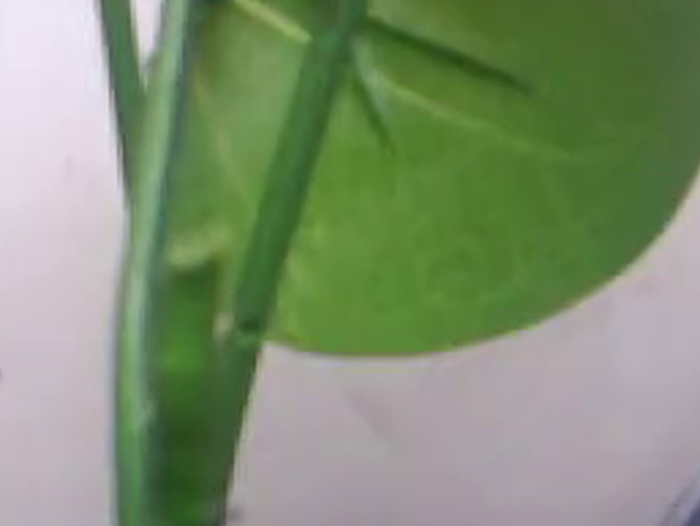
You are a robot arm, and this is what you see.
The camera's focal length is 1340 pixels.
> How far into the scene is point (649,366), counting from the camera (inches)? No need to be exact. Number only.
11
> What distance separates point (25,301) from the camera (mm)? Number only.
249
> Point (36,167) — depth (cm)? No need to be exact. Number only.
25
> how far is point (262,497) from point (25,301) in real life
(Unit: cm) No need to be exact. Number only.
6
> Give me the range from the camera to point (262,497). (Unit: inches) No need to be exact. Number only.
10
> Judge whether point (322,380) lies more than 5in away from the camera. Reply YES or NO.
YES
